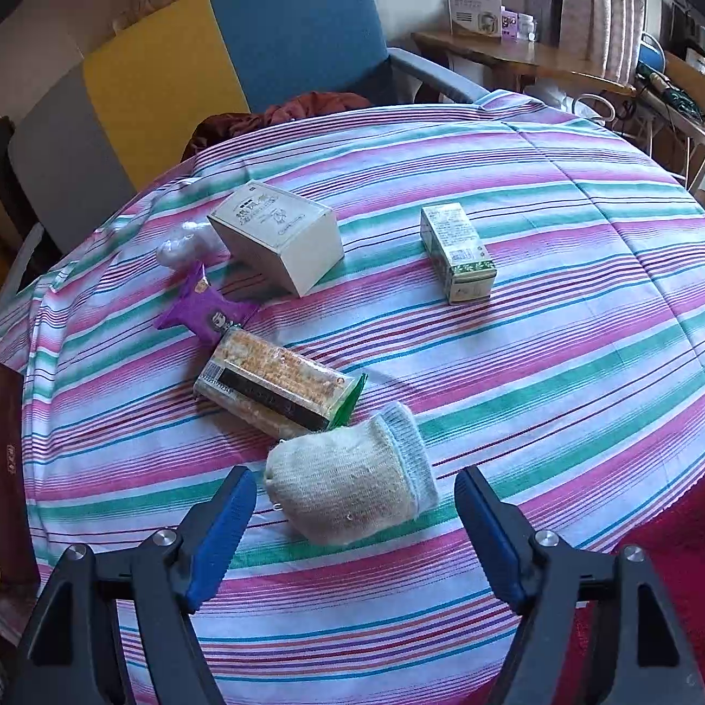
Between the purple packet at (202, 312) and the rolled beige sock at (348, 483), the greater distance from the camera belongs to the purple packet.
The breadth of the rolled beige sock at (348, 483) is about 7.2 cm.
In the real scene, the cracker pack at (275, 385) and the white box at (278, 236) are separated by 9.8 cm, point to point.
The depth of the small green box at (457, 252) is 19.7 cm.
